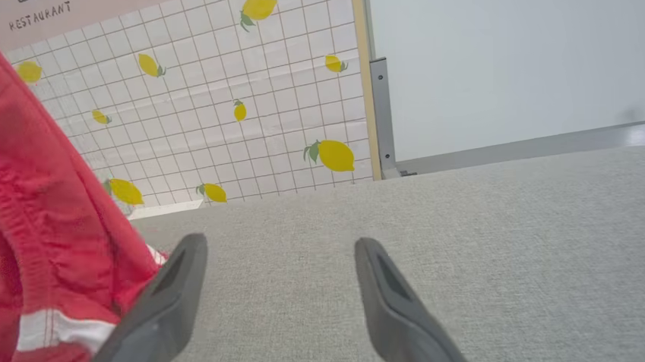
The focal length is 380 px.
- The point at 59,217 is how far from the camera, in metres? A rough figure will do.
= 0.19
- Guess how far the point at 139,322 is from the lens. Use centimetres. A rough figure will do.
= 7
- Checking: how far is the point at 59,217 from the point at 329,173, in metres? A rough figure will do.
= 0.78
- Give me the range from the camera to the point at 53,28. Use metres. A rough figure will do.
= 0.80
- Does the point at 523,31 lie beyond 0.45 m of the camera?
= Yes
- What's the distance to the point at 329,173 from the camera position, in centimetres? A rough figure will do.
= 95
